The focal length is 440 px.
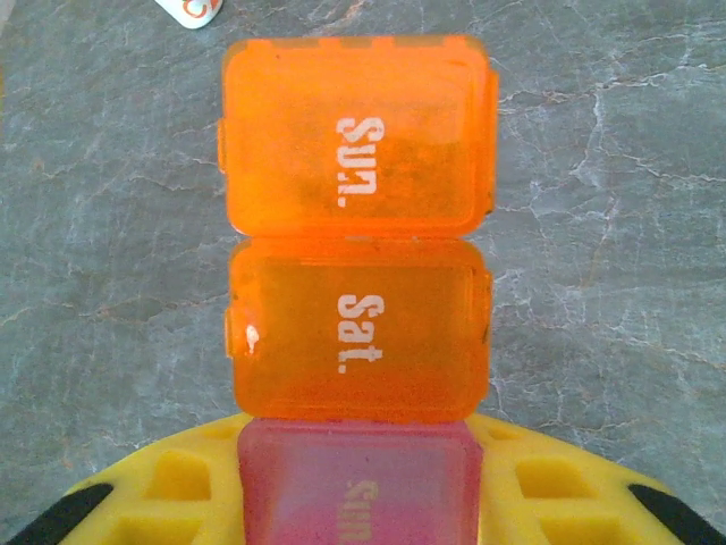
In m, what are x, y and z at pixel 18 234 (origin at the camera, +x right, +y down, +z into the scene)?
(-0.301, -0.030, 0.379)

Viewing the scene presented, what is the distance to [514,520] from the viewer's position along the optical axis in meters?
0.056

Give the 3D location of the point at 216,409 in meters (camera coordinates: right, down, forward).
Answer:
(-0.086, 0.080, 0.251)

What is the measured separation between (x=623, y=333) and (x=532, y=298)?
37mm

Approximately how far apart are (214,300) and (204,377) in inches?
1.80

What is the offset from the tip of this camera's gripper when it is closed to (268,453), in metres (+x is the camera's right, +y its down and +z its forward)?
(-0.016, -0.006, -0.023)

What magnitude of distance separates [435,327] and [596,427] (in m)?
0.144

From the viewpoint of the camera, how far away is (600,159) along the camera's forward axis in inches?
7.64

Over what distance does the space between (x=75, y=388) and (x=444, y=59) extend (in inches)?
13.49

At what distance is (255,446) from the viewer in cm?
7.2

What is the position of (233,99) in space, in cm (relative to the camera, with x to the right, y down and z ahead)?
(-2.0, -2.5, 6.4)

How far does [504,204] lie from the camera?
0.208 m

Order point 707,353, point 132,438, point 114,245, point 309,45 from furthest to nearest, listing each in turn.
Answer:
point 114,245 > point 132,438 > point 707,353 > point 309,45

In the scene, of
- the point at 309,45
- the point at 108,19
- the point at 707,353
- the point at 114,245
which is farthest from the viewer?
the point at 108,19

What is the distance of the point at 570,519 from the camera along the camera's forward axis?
0.057 metres

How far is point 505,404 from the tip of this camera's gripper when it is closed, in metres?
0.114

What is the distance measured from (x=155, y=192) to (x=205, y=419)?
6.45 inches

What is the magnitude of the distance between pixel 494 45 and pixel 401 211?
205mm

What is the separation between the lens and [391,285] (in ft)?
0.215

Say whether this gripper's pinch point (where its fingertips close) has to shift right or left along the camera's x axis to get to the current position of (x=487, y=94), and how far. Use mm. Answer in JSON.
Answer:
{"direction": "right", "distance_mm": 17}

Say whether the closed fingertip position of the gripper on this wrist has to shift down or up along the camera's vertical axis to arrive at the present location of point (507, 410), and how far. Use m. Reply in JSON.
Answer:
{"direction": "down", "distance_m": 0.025}

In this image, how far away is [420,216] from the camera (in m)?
0.064

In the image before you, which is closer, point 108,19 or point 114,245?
point 114,245

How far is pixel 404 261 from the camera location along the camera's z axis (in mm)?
65

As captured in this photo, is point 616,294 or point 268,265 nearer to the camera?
point 268,265

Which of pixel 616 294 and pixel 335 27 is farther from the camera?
pixel 335 27

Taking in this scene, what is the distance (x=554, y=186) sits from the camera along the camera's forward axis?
0.200m
